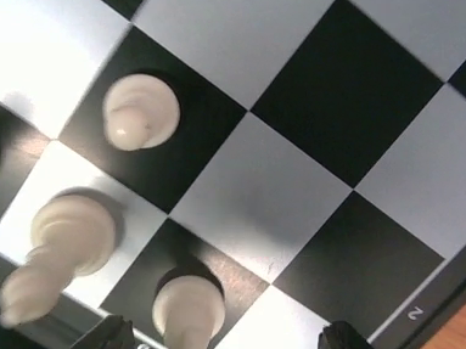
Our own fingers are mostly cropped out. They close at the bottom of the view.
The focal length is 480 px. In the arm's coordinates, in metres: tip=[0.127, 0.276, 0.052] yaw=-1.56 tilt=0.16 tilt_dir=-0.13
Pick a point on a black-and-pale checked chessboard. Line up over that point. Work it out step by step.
Black-and-pale checked chessboard: pixel (386, 60)
Going straight down, the gripper lands at: (229, 283)
Error right in the picture ≈ 0.035 m
Error up in the picture ≈ 0.055 m
Picture right, in the arm's axes = (cos(yaw), sin(yaw)) = (cos(-1.56), sin(-1.56)) = (0.011, -1.000)
Picture up, in the arm's axes = (-sin(yaw), cos(yaw)) = (1.000, 0.011)
Move = error right * picture right + error up * picture up = 0.035 * (0.011, -1.000) + 0.055 * (1.000, 0.011) = (0.055, -0.034) m
Target = tip + move = (0.127, 0.276) + (0.055, -0.034) = (0.182, 0.242) m
Distance to move = sqrt(0.055^2 + (-0.034)^2) = 0.065 m
Lined up already (within 0.02 m)? 0.065 >= 0.02, so no
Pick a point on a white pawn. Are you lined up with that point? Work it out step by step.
White pawn: pixel (189, 309)
Going straight down, the gripper lands at: (229, 283)
Error right in the picture ≈ -0.009 m
Error up in the picture ≈ 0.000 m
Picture right, in the arm's axes = (cos(yaw), sin(yaw)) = (cos(-1.56), sin(-1.56)) = (0.011, -1.000)
Picture up, in the arm's axes = (-sin(yaw), cos(yaw)) = (1.000, 0.011)
Move = error right * picture right + error up * picture up = -0.009 * (0.011, -1.000) + 0.000 * (1.000, 0.011) = (0.000, 0.009) m
Target = tip + move = (0.127, 0.276) + (0.000, 0.009) = (0.127, 0.285) m
Distance to move = sqrt(0.000^2 + 0.009^2) = 0.009 m
Lined up (within 0.02 m)? 0.009 < 0.02, so yes
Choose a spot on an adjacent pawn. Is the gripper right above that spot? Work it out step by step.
Adjacent pawn: pixel (134, 130)
Going straight down, the gripper lands at: (229, 283)
Error right in the picture ≈ -0.017 m
Error up in the picture ≈ 0.044 m
Picture right, in the arm's axes = (cos(yaw), sin(yaw)) = (cos(-1.56), sin(-1.56)) = (0.011, -1.000)
Picture up, in the arm's axes = (-sin(yaw), cos(yaw)) = (1.000, 0.011)
Move = error right * picture right + error up * picture up = -0.017 * (0.011, -1.000) + 0.044 * (1.000, 0.011) = (0.044, 0.017) m
Target = tip + move = (0.127, 0.276) + (0.044, 0.017) = (0.171, 0.293) m
Distance to move = sqrt(0.044^2 + 0.017^2) = 0.047 m
Lined up (within 0.02 m)? 0.047 >= 0.02, so no
